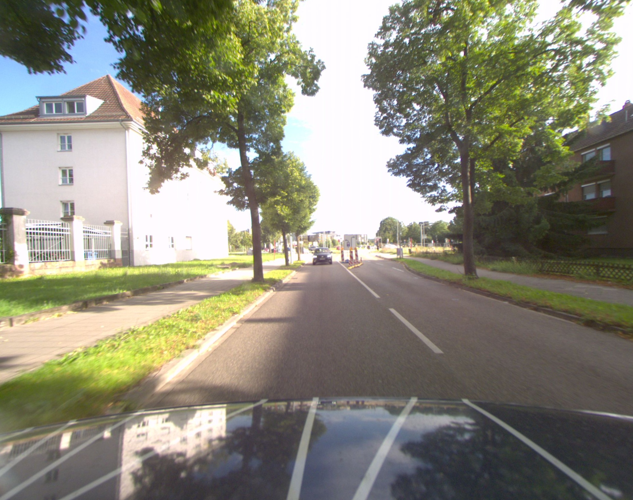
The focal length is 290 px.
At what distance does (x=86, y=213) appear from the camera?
76.5 feet

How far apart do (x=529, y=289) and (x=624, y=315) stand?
4.35m

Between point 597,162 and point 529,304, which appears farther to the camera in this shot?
point 597,162

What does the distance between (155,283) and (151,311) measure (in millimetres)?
5251

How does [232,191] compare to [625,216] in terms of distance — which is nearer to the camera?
[232,191]

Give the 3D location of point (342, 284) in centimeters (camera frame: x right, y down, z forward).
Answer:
(119, 161, 1338)

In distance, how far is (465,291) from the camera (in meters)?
10.5

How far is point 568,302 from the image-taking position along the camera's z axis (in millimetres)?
7579

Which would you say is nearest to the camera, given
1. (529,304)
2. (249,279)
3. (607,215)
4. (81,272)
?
(529,304)

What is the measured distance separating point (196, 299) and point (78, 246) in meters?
14.0

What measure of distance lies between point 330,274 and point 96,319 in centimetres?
1339

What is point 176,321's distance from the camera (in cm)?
641

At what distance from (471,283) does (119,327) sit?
11.1 meters

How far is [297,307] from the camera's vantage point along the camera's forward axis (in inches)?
326

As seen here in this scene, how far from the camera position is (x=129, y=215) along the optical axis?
23157 mm

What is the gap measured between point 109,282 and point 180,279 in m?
2.94

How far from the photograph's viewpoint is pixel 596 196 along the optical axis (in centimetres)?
2581

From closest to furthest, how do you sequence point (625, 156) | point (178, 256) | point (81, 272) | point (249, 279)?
1. point (249, 279)
2. point (81, 272)
3. point (625, 156)
4. point (178, 256)

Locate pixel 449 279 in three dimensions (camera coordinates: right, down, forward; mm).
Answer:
(6022, 1317, 13177)

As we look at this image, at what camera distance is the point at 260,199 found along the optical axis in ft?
41.5

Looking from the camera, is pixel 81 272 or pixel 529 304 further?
pixel 81 272

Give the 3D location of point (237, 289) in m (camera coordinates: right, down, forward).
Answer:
(-3.10, 1.55, 11.45)

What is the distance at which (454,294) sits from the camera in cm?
1073
